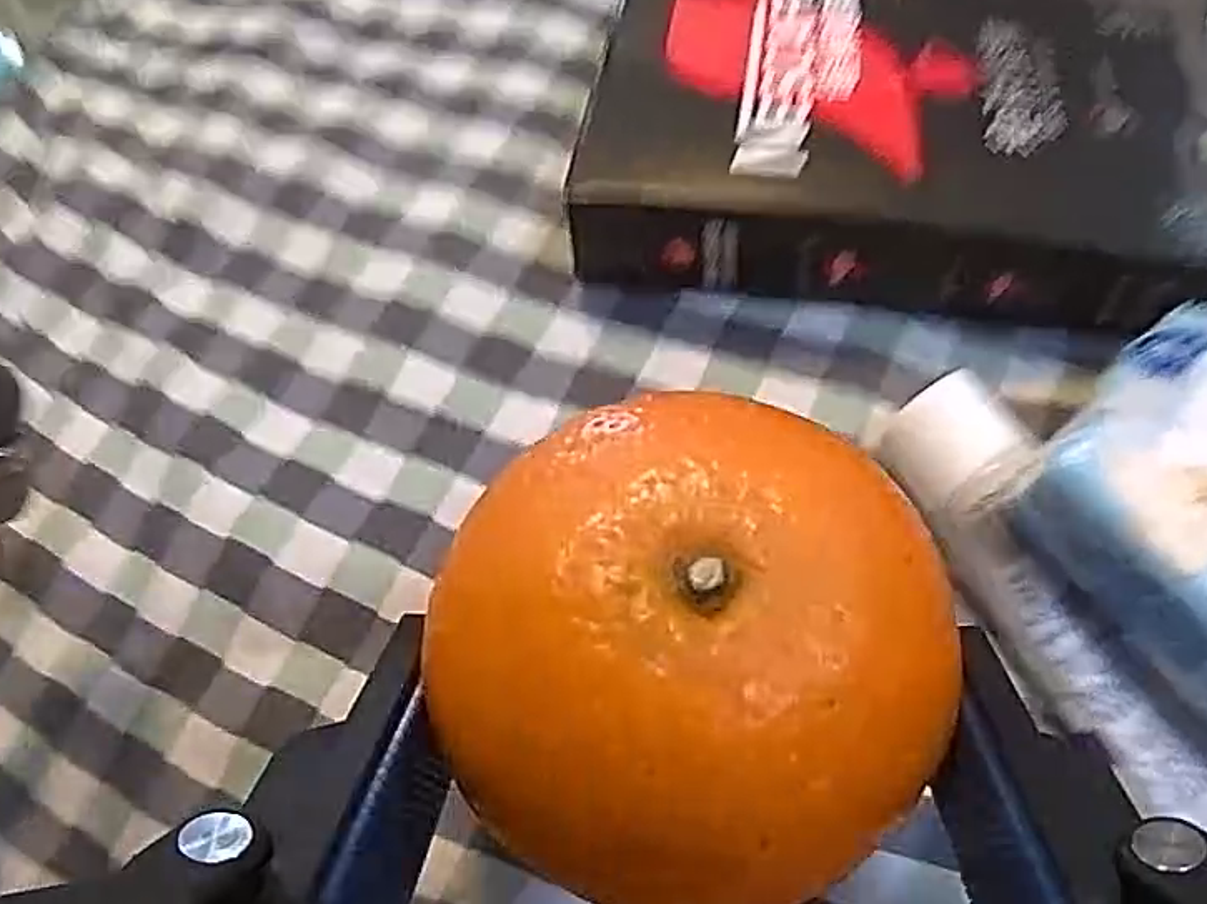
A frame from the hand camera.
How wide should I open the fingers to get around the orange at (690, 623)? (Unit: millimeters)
50
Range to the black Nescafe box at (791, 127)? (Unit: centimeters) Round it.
18
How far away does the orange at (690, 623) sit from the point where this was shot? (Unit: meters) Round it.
0.08
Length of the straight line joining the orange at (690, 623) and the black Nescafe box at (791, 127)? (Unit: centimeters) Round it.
12
